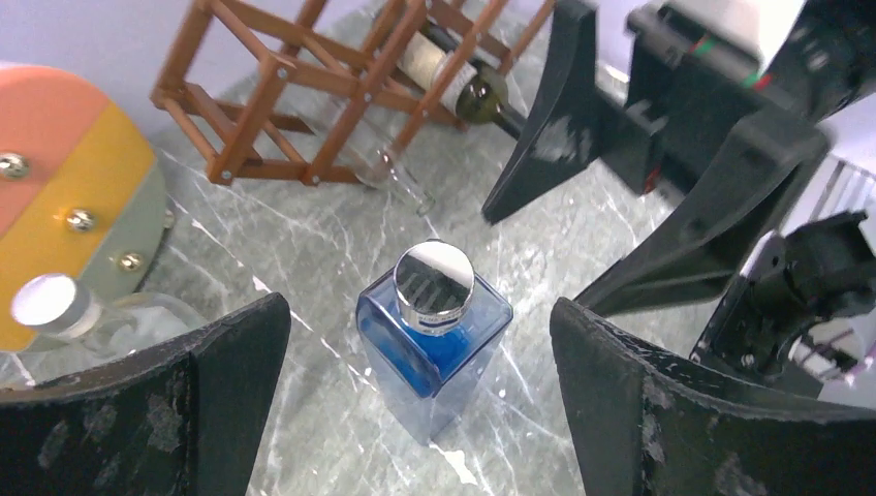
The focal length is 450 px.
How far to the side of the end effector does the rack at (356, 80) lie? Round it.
Roughly 3 in left for the rack.
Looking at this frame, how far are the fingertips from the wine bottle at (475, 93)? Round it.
Something like 17 in.
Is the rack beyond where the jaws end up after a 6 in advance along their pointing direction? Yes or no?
Yes.
